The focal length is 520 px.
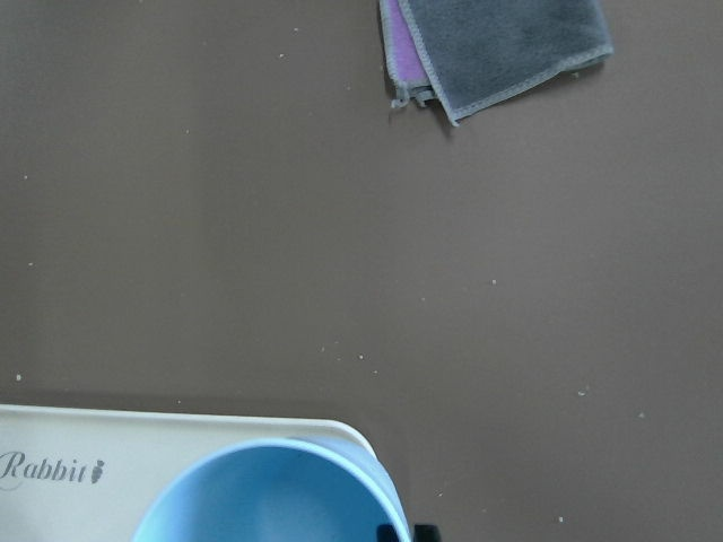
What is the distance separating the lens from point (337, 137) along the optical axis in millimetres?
338

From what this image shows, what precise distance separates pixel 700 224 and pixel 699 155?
0.04 metres

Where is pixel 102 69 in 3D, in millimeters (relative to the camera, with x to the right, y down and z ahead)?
(-181, -139, 363)

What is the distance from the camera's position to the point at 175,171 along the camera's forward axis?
353 millimetres

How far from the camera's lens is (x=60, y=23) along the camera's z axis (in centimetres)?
36.9

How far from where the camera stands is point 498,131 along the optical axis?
324mm

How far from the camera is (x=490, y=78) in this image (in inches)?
12.45

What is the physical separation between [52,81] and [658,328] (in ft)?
1.42

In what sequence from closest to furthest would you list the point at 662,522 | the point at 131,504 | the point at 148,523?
the point at 148,523 → the point at 662,522 → the point at 131,504

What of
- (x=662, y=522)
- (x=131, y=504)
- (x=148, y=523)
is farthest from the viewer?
(x=131, y=504)

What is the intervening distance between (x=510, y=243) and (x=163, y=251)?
0.748 ft

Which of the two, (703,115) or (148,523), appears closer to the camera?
(148,523)

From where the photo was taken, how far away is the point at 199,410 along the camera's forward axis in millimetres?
347

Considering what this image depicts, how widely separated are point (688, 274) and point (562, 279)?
0.07 meters

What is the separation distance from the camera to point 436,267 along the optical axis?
1.074ft

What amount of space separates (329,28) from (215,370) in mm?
237

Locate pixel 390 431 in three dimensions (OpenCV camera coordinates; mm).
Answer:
(17, 102, 329)

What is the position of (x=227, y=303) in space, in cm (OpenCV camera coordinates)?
(-9.0, 2.2, 34.6)

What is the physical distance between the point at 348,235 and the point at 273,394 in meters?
0.12

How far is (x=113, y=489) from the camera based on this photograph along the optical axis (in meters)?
0.35

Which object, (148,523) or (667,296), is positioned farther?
(667,296)

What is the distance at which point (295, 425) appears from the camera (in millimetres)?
334

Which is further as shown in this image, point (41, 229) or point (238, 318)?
point (41, 229)
